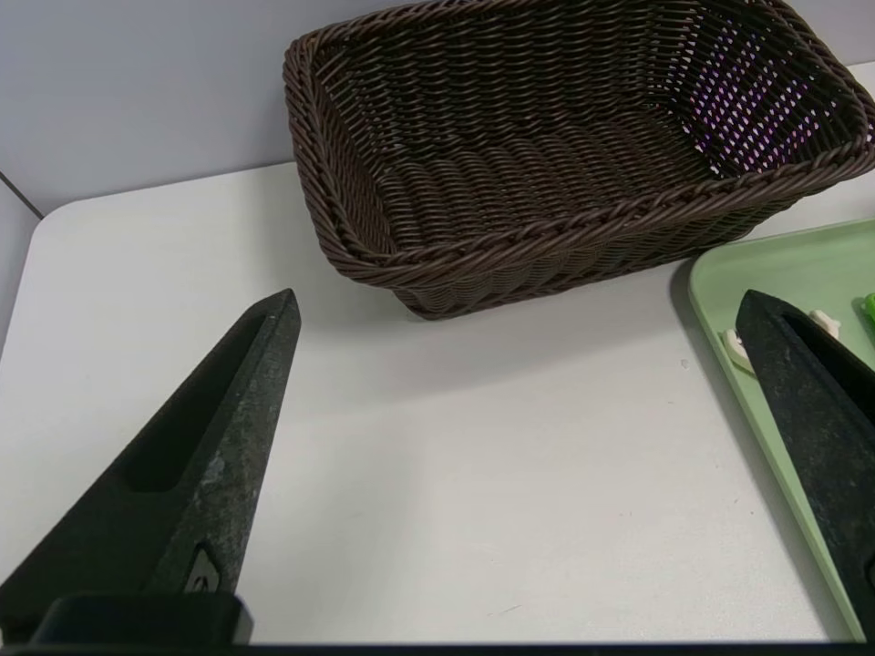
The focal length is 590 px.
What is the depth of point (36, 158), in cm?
40.6
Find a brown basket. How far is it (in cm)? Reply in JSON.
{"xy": [581, 156], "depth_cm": 42.4}
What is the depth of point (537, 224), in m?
0.273
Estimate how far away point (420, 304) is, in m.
0.343
